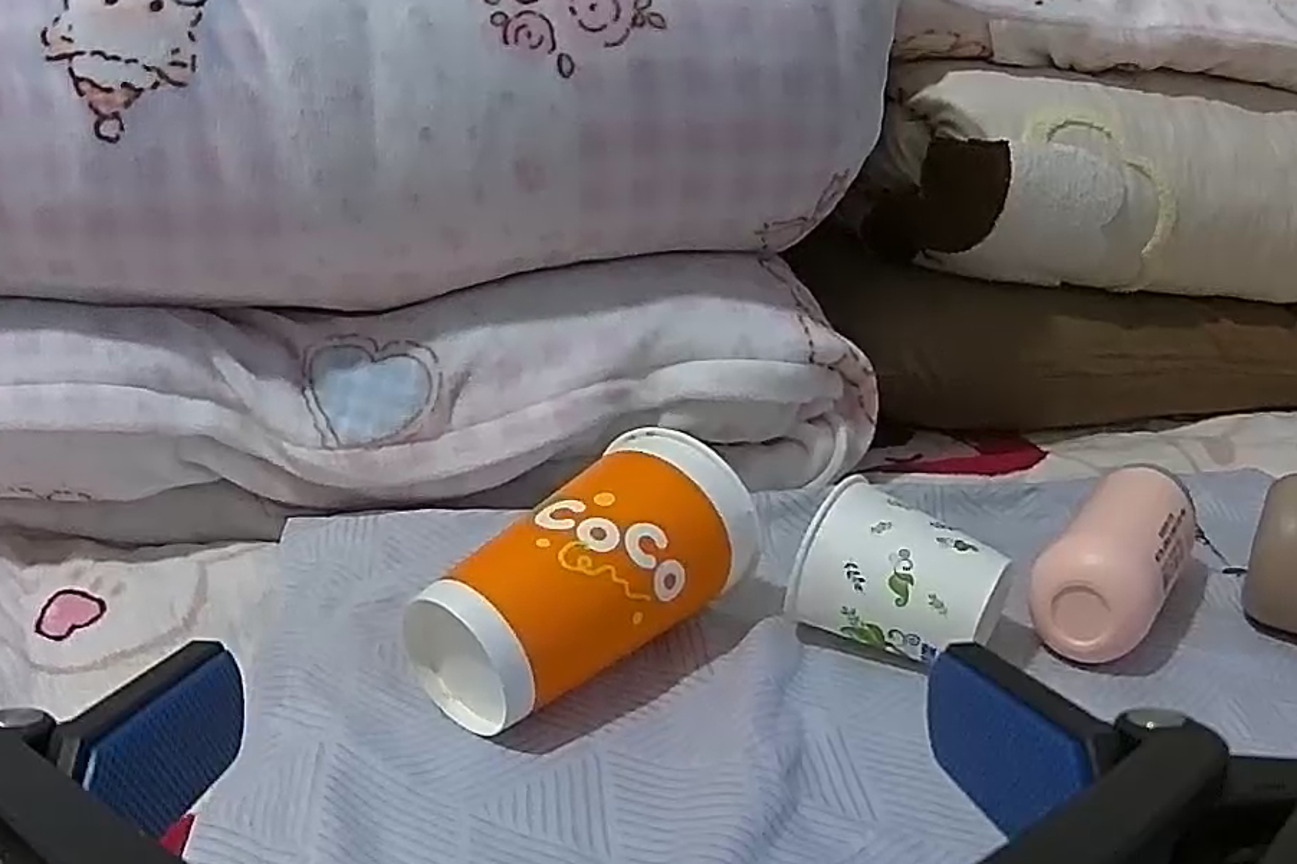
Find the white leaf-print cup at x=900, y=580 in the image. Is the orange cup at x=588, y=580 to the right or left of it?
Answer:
Left
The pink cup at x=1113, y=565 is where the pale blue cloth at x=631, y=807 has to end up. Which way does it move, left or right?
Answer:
Right
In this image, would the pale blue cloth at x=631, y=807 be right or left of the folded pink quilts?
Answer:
Right
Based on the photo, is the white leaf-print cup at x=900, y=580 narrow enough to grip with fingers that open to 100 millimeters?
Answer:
Yes
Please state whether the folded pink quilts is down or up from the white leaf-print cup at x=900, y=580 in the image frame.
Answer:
Up
